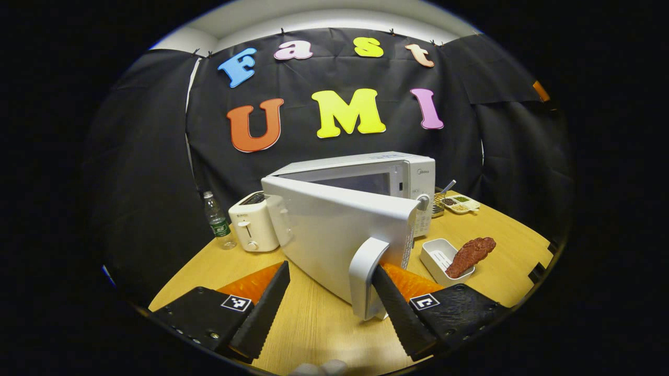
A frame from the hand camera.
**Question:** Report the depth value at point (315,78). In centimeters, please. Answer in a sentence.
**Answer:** The depth of point (315,78) is 68.1 centimeters.

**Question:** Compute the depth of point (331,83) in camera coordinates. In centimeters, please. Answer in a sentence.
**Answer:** The distance between the lens and point (331,83) is 69.9 centimeters.

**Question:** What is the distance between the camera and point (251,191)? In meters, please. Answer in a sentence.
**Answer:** From the lens, point (251,191) is about 0.750 meters away.

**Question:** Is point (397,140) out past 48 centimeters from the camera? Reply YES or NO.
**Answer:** YES

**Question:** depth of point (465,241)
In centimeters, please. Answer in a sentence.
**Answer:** Point (465,241) appears at a camera distance of 33.0 centimeters.

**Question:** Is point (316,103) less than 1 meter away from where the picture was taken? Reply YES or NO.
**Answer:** YES

